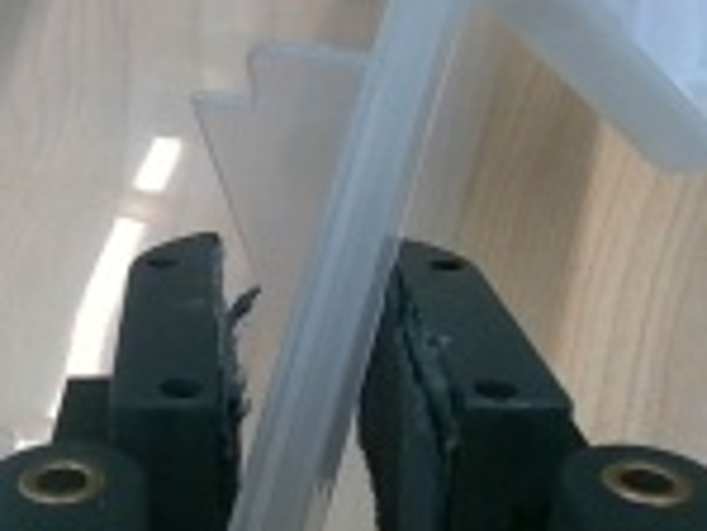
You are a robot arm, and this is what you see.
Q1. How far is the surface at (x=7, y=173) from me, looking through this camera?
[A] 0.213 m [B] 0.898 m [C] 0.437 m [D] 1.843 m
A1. [A] 0.213 m

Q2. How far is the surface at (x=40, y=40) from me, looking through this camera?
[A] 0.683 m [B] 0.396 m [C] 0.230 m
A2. [C] 0.230 m

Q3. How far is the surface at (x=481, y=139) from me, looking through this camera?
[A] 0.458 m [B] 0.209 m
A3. [B] 0.209 m

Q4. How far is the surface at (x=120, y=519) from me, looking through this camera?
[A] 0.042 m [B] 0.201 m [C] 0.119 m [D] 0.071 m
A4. [D] 0.071 m

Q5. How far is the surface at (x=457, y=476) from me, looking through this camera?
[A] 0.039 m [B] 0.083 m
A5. [B] 0.083 m

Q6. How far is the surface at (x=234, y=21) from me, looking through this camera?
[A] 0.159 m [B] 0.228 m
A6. [B] 0.228 m

